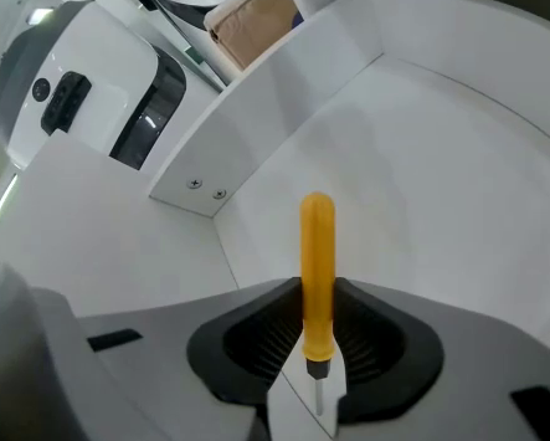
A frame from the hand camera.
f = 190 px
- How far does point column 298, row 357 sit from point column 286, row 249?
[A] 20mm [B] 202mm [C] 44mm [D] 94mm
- D
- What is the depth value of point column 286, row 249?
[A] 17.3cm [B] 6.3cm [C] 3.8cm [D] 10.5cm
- A
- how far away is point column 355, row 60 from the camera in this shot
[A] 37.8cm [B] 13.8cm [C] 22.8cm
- B
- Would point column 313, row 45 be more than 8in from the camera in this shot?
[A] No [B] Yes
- A
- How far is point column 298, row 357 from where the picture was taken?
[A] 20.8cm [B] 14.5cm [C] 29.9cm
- B
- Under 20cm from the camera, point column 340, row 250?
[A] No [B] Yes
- B
